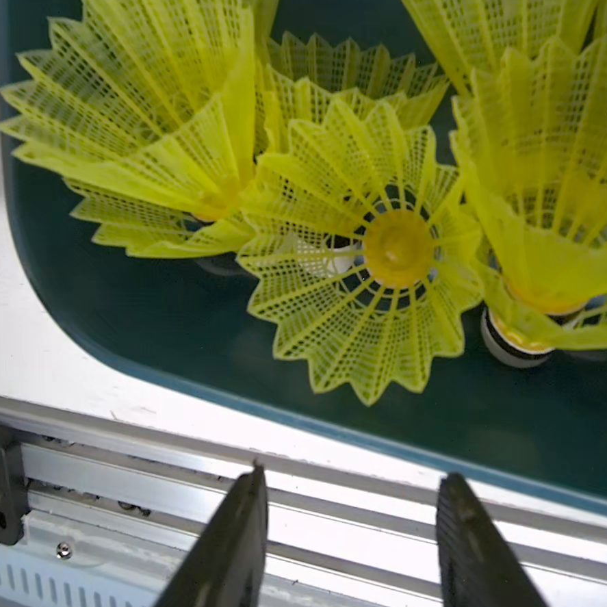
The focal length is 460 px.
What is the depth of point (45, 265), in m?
0.149
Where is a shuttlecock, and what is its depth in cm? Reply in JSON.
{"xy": [361, 249], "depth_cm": 14.1}
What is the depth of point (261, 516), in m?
0.090
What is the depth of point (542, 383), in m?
0.159
